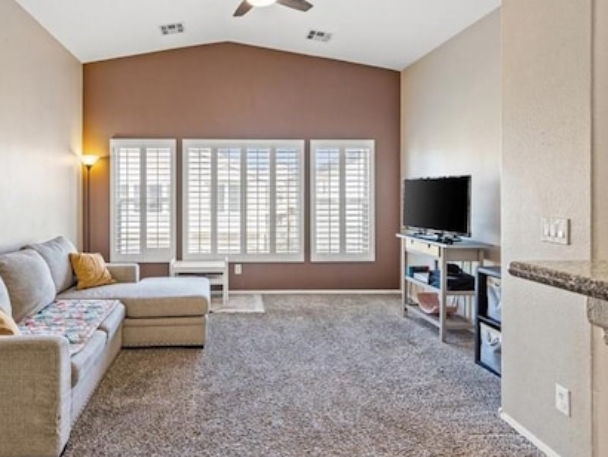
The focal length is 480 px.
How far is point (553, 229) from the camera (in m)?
2.502
